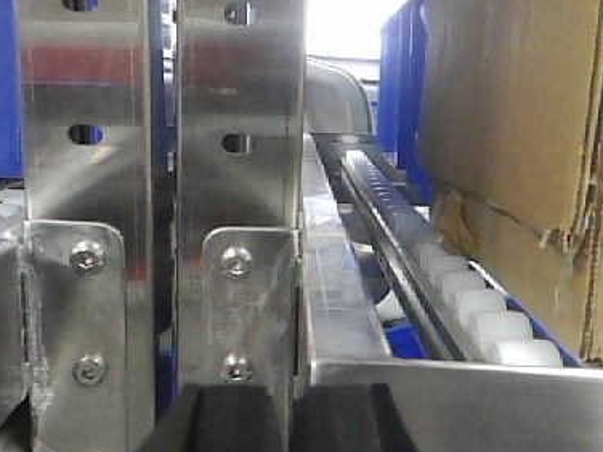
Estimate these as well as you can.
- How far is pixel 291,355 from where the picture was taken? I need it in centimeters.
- 33.9 cm
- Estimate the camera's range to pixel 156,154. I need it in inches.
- 11.9 in
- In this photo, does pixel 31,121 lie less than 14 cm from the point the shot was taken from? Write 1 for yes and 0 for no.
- 0
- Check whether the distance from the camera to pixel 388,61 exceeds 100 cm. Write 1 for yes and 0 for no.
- 0
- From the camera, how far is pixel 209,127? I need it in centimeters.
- 30.6 cm
